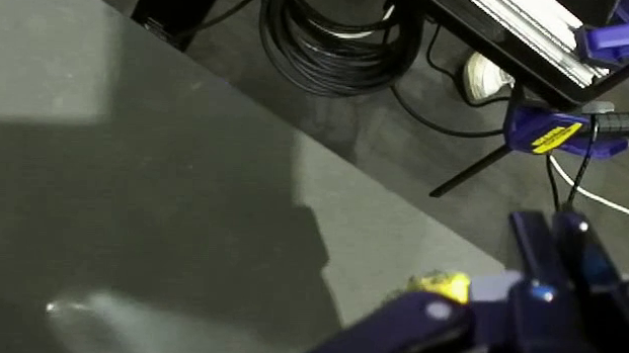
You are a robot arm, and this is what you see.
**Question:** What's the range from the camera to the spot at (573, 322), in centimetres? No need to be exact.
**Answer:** Around 11 cm.

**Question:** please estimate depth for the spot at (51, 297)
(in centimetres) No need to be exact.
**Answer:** Estimated at 24 cm.

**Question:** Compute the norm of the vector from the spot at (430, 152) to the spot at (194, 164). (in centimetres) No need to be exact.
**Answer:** approx 131 cm

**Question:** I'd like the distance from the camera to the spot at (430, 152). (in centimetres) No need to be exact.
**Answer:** The camera is 155 cm from the spot at (430, 152).

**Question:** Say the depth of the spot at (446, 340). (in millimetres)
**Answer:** It's about 111 mm away.

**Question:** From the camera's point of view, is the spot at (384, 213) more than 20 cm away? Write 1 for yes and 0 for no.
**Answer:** 1

